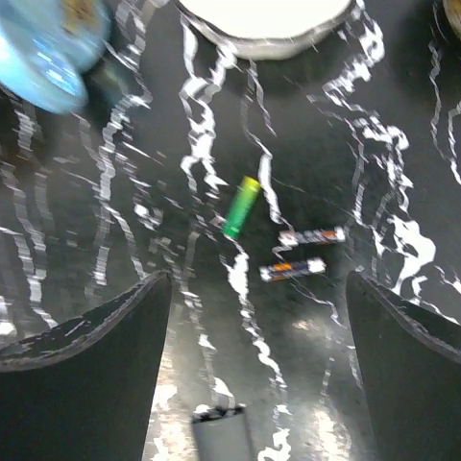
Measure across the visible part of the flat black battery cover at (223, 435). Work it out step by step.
Physical size: about 3.8 cm
Edges: (195, 441), (249, 430)
Apparent size = sqrt((249 - 195)^2 + (441 - 430)^2) = 55 px
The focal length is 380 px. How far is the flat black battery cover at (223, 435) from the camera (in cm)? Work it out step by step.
Distance from the camera = focal length * physical size / apparent size = 380 * 3.8 / 55 = 26.3 cm
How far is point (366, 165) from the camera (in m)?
0.269
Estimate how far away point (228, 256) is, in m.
0.269
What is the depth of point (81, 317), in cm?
9.8
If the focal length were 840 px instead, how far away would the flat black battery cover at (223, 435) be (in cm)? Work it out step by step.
Distance from the camera = focal length * physical size / apparent size = 840 * 3.8 / 55 = 58.0 cm
